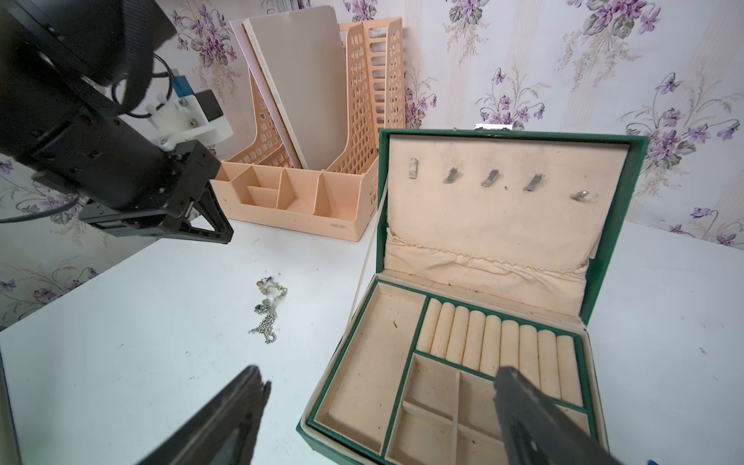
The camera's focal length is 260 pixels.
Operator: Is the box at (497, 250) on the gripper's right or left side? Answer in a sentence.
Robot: Relative to the end effector, the box at (497, 250) falls on the right.
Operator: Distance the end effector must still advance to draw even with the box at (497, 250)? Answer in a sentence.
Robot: Measured along the approach axis, the fingertips are short of the box at (497, 250) by 7.4 inches.
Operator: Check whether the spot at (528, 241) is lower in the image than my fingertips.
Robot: No.
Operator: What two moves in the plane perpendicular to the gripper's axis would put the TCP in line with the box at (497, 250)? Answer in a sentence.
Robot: The alignment correction needed for the box at (497, 250) in the gripper's frame is 5.3 inches to the right and 2.4 inches down.
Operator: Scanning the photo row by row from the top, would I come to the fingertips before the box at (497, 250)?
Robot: No.
